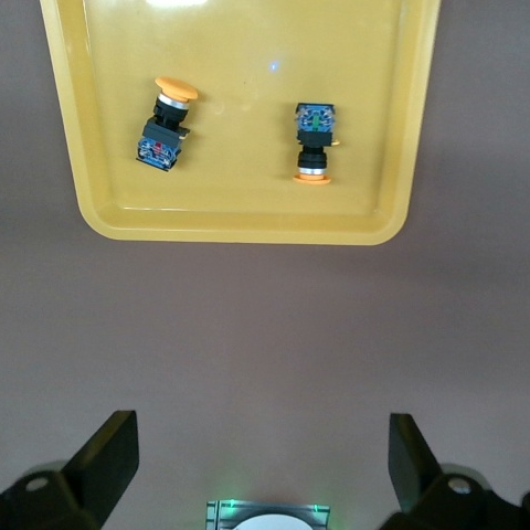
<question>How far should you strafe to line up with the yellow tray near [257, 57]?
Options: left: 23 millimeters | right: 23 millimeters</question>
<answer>left: 23 millimeters</answer>
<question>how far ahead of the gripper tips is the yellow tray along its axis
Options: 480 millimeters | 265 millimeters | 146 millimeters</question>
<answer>265 millimeters</answer>
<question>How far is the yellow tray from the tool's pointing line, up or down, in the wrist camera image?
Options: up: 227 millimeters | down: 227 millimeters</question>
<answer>up: 227 millimeters</answer>
